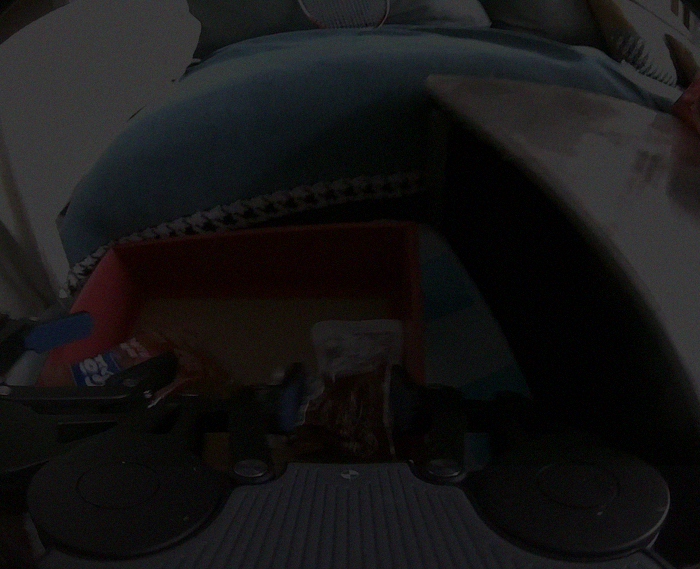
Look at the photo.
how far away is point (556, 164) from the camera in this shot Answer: 0.120 m.
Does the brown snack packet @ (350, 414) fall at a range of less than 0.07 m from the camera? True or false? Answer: False.
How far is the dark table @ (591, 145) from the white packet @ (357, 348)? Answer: 0.195 m.
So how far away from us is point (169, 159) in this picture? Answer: 0.218 m.
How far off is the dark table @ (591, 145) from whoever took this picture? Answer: 0.135 m.
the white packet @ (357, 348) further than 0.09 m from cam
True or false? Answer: True.
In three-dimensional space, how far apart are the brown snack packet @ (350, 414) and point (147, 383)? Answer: 0.092 m.
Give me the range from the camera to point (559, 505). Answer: 0.040 m.
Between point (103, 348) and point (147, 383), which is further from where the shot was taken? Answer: Point (103, 348).
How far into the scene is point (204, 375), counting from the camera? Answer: 0.200 m.
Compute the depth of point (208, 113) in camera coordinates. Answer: 0.215 m.
